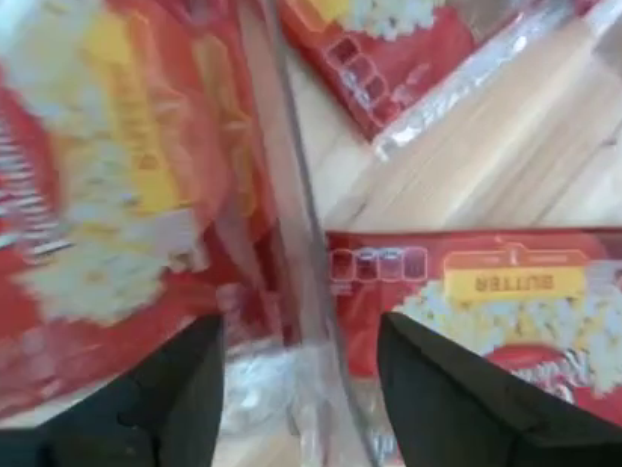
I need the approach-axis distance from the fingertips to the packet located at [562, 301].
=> 106 millimeters
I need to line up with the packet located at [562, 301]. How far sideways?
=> 128 millimeters right
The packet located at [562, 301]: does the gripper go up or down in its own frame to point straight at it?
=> down
